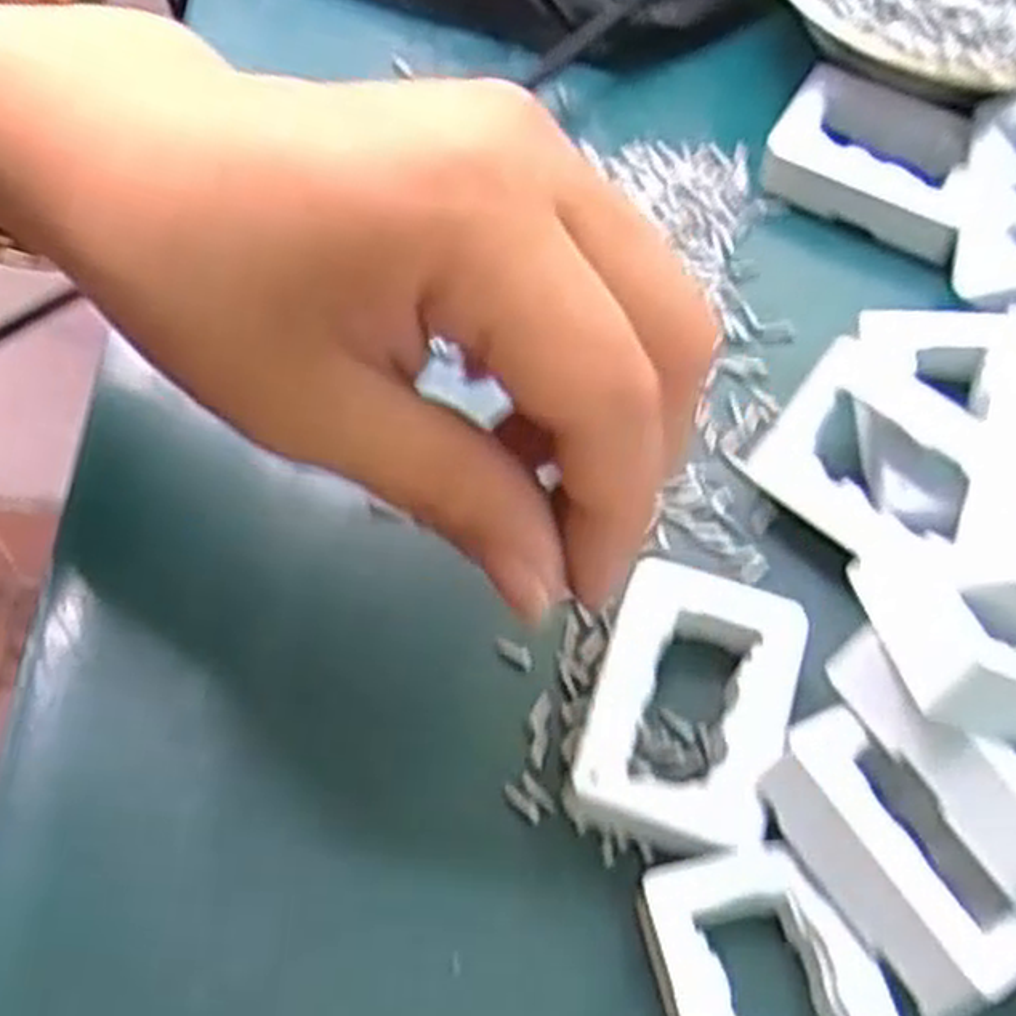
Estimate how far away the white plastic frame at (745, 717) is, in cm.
26.1
